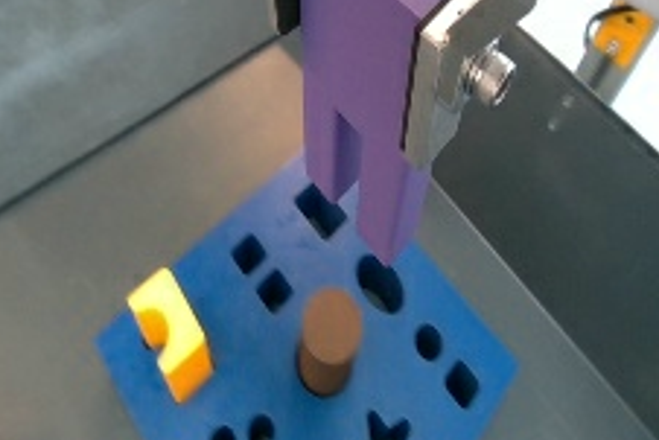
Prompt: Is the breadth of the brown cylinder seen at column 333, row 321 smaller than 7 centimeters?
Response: yep

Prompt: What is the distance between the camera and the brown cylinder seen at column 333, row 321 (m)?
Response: Estimated at 0.302 meters.

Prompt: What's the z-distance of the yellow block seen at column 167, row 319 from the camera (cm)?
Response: About 29.2 centimeters.

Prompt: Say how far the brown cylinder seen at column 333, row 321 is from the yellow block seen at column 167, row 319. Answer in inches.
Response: The distance is about 4.2 inches.

